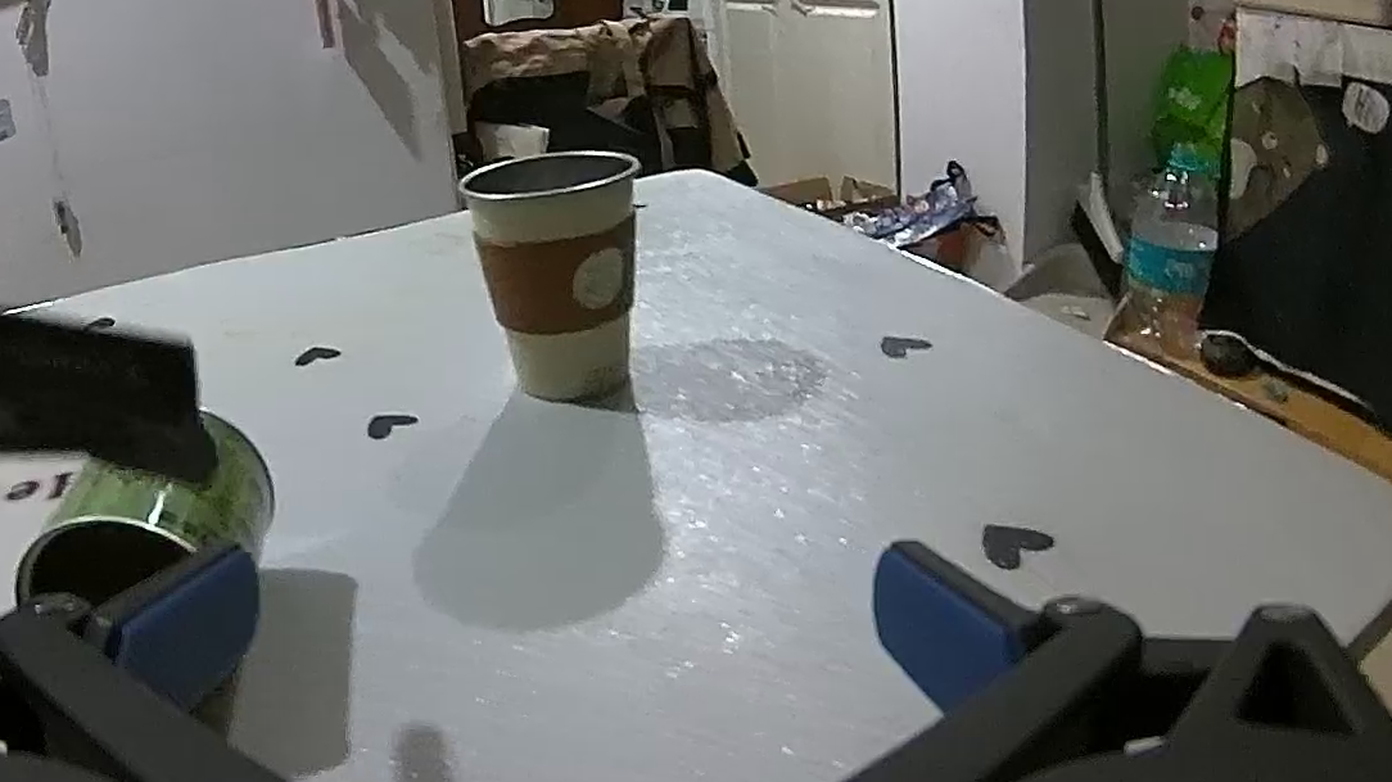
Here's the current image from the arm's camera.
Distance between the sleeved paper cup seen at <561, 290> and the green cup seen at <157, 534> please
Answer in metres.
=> About 0.220 metres, straight-line.
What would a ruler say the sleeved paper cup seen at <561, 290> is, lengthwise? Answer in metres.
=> It's 0.121 metres long.
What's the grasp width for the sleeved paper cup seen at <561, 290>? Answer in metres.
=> Just about 0.069 metres.
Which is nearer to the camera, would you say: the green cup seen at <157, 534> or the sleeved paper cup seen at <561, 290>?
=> The green cup is in front.
